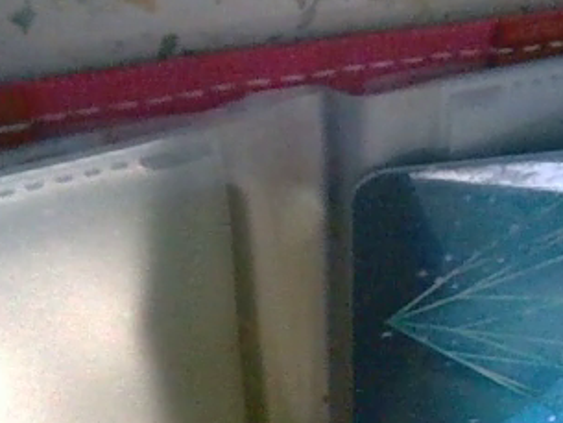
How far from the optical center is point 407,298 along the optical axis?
7.3 centimetres

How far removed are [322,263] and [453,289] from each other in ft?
0.047

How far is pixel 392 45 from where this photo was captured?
6.6 cm

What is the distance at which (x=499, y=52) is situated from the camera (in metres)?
0.070

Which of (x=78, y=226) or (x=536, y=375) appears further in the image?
(x=536, y=375)

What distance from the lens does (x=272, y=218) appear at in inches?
2.56

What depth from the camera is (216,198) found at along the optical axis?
6.2 cm

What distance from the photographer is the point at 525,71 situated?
0.221 ft

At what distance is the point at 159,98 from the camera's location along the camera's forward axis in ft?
0.202

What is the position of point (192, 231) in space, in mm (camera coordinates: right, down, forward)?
(-8, 2, 62)

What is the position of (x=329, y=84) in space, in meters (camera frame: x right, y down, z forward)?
(0.004, -0.011, 0.065)

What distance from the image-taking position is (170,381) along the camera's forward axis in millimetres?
69

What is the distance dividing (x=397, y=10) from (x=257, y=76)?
0.016 metres

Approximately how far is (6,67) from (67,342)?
2.3 centimetres

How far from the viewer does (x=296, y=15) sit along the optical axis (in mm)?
65

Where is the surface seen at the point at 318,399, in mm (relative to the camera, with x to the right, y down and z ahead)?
(4, 21, 78)

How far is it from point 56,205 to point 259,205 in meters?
0.017
